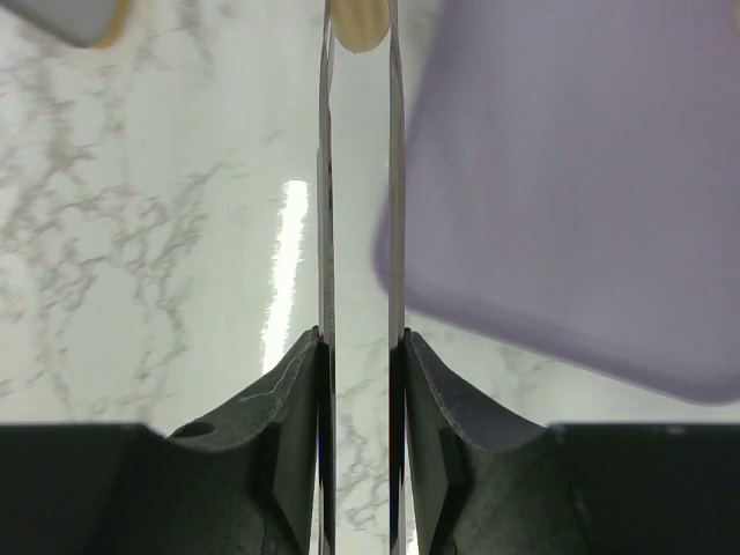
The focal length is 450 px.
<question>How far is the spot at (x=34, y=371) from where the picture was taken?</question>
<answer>323 mm</answer>
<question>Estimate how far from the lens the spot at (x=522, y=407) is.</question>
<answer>268 mm</answer>
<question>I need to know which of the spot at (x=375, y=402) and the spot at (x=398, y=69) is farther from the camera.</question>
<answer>the spot at (x=375, y=402)</answer>
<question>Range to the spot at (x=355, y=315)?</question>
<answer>273 mm</answer>
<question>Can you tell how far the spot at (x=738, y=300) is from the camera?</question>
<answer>234 mm</answer>
